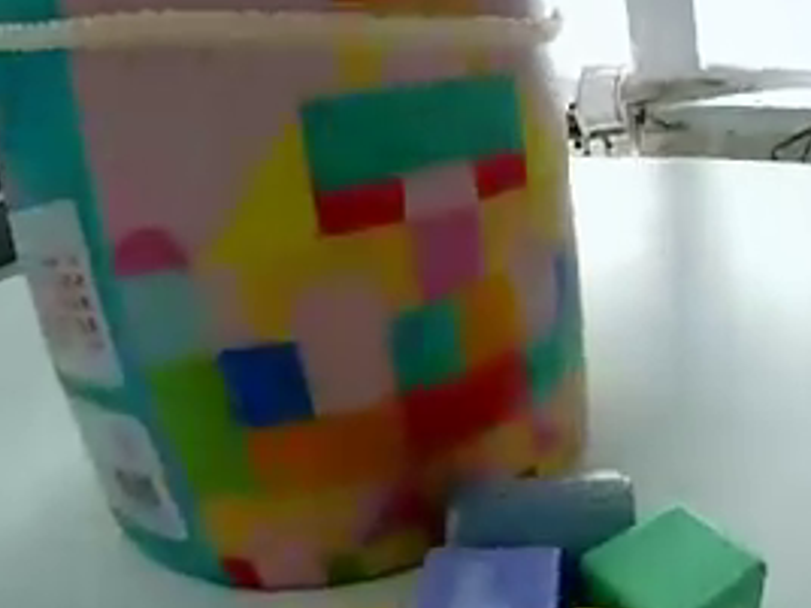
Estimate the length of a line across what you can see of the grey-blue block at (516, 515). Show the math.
True size ≈ 4.3 cm
Edges: (452, 515), (633, 515)
Apparent size = 633 - 452 = 181 px
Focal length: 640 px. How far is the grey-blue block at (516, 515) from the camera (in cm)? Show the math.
Depth = focal length * true size / apparent size = 640 * 4.3 / 181 = 15.2 cm
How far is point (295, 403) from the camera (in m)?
0.145
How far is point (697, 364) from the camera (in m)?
0.264
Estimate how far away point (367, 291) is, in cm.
14.1
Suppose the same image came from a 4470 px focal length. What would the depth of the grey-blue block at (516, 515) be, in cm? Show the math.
Depth = focal length * true size / apparent size = 4470 * 4.3 / 181 = 106.2 cm
